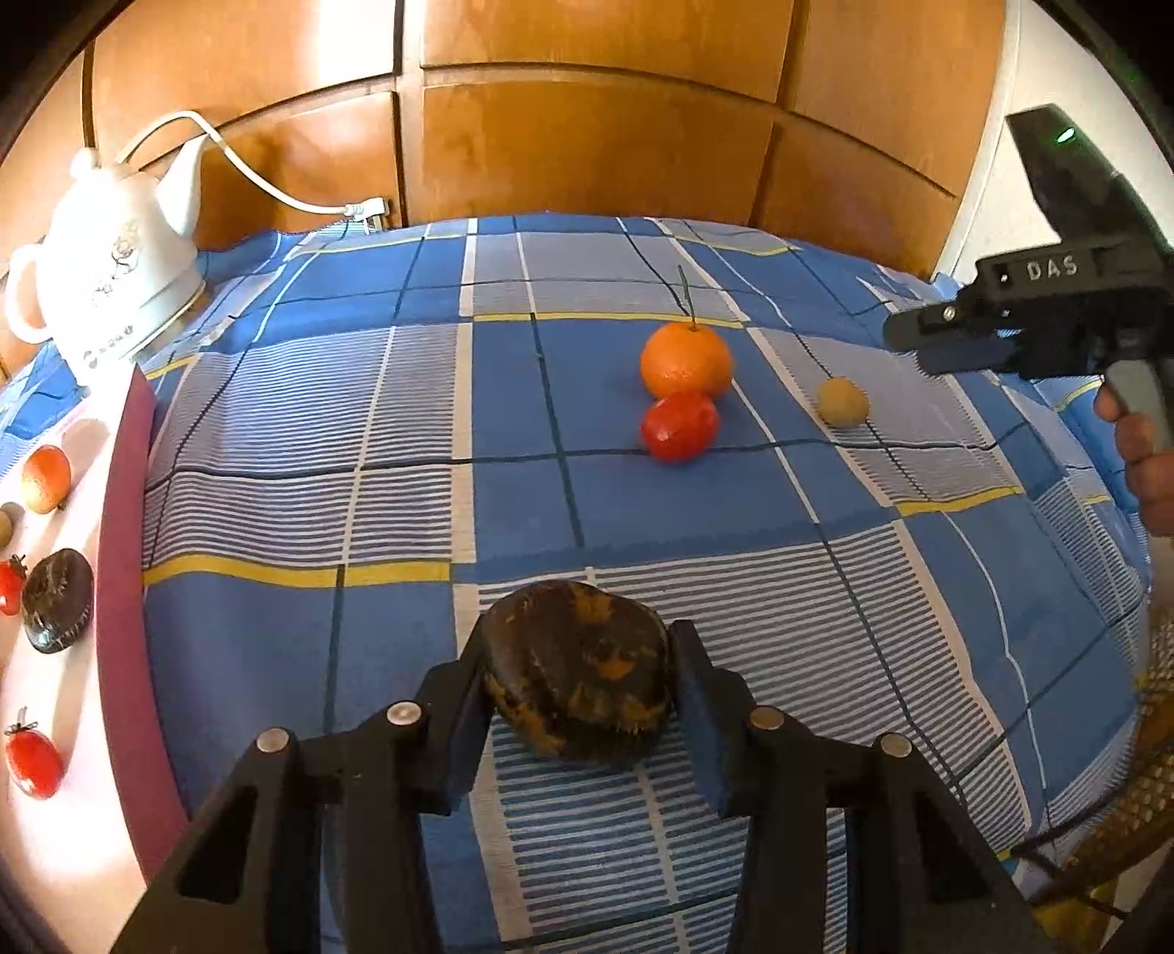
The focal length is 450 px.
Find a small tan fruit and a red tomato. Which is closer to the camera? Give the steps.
Small tan fruit: pixel (841, 402), depth ≈ 19.4 cm
Red tomato: pixel (679, 428), depth ≈ 16.4 cm
Compare the depths: 16.4 < 19.4
Closer to the camera: red tomato
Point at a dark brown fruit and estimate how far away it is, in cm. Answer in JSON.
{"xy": [577, 660], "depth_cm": 8.9}
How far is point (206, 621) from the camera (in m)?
0.105
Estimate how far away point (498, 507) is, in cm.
15.2
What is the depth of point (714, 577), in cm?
14.2
